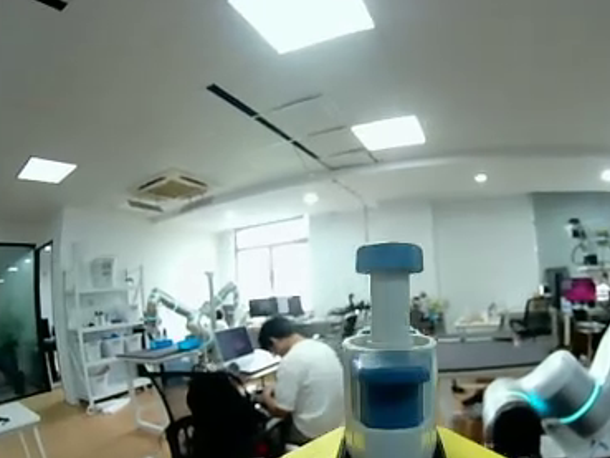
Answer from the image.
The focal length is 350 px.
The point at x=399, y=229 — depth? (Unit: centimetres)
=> 526 cm.
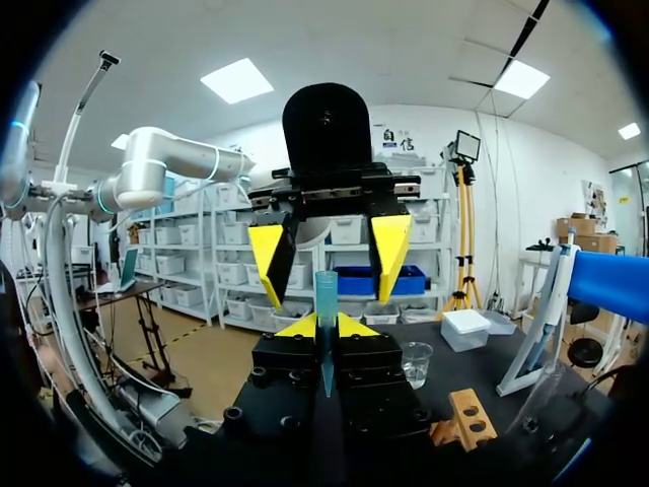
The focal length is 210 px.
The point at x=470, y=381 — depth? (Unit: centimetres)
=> 28 cm.
